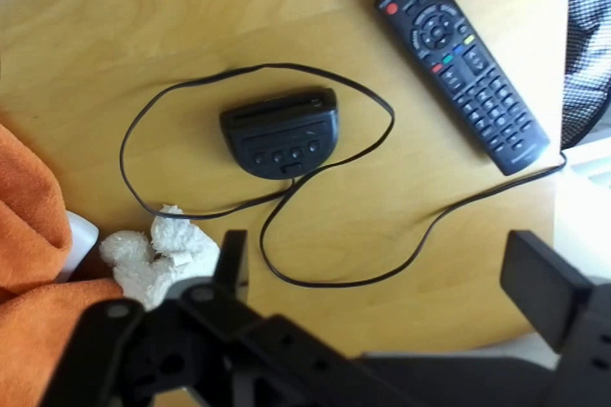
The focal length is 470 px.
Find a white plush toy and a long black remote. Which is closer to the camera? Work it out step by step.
White plush toy: pixel (151, 265), depth ≈ 41.2 cm
Long black remote: pixel (421, 10), depth ≈ 36.0 cm
Comparison: 36.0 < 41.2
Closer to the camera: long black remote
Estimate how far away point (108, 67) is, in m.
0.374
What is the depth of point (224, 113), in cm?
39.4
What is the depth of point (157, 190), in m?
0.429
